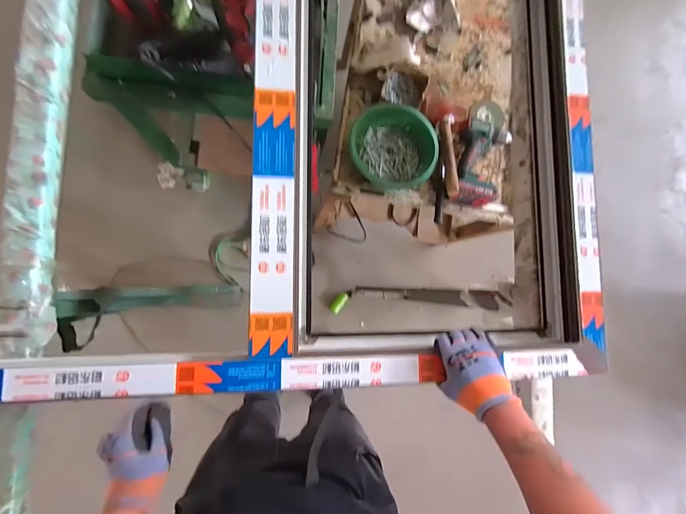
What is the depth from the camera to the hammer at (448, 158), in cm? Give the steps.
Opposite edges: (433, 98), (458, 195)
Actual size across the view ~ 25.7 cm
Size in the image = sqrt((458 - 433)**2 + (195 - 98)**2) = 100 px
Focal length ~ 330 px
Distance = focal length * actual size / size in the image = 330 * 25.7 / 100 = 84.8 cm
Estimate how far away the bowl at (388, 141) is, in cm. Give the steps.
Opposite edges: (348, 146), (438, 146)
Actual size across the view ~ 23.7 cm
Size in the image = 438 - 348 = 90 px
Distance = focal length * actual size / size in the image = 330 * 23.7 / 90 = 86.9 cm
